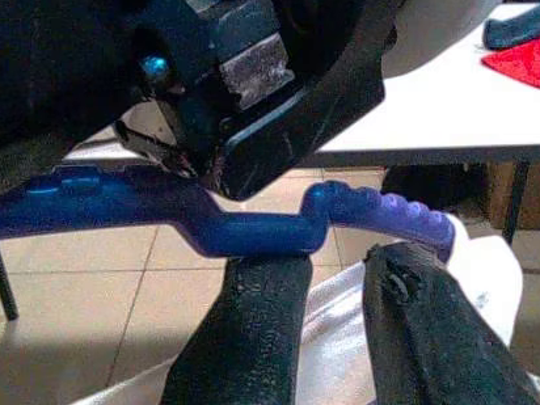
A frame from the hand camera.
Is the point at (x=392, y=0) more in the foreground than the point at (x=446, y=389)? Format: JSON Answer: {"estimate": false}
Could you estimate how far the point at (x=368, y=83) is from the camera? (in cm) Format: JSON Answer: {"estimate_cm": 9.5}
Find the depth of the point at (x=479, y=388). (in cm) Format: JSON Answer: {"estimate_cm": 5.9}
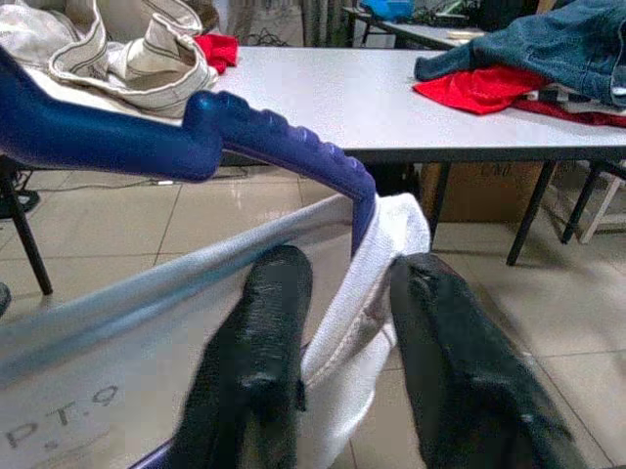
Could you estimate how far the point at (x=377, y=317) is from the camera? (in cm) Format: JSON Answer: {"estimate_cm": 10.2}
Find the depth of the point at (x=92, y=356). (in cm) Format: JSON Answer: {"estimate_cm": 10.8}
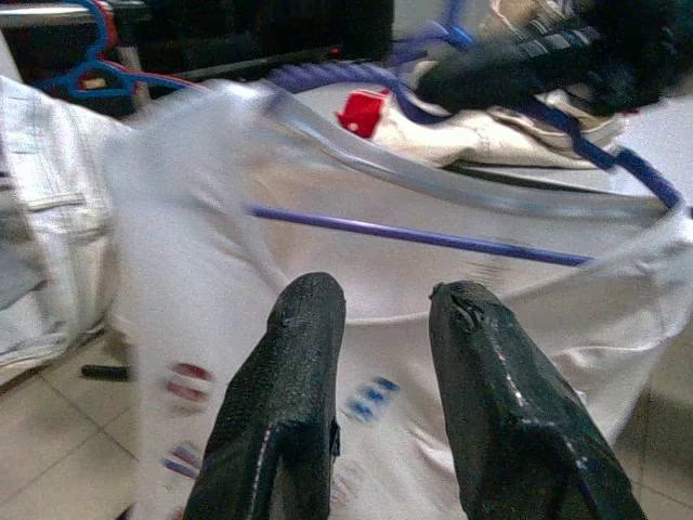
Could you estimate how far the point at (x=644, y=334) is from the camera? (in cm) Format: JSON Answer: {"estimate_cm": 27.6}
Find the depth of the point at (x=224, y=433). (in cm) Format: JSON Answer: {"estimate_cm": 6.2}
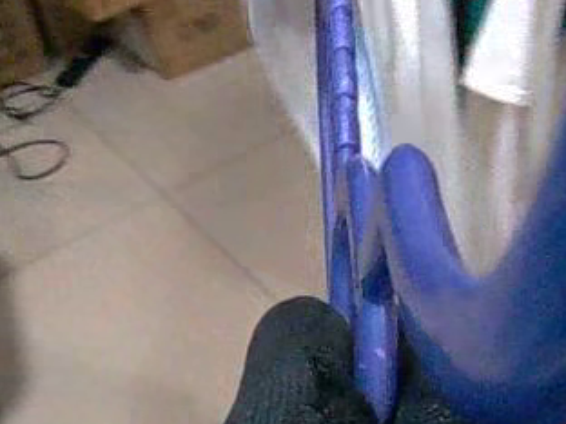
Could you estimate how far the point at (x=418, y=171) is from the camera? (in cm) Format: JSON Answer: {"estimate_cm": 8.0}
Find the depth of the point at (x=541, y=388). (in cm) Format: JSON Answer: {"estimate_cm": 6.6}
